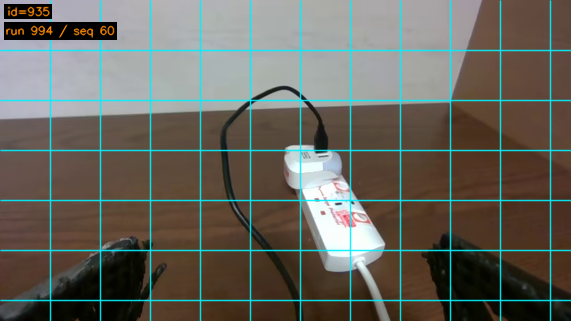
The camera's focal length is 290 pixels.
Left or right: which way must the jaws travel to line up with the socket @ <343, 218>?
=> Right
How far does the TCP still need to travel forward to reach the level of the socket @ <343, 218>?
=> 18.6 cm
